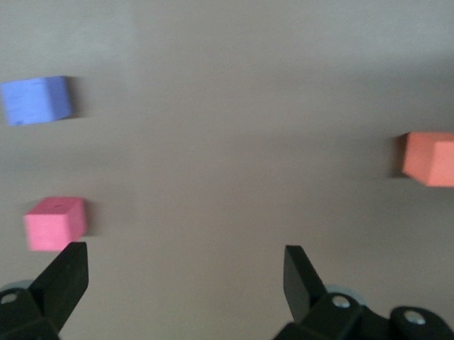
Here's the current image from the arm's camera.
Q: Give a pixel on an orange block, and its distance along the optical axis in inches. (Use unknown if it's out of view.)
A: <438, 159>, 17.3 inches
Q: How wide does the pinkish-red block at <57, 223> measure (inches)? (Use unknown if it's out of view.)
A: 3.6
